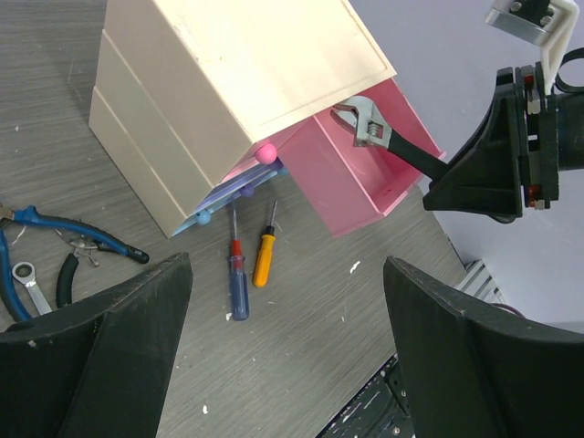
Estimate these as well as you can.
Projected onto the approach axis, the distance from the fingertips to the pink drawer at [353, 186] comes to 14 cm.
The pink knob appears at a camera distance of 31 cm.
From the hand's current position, the pink drawer at [353, 186] is to the right.
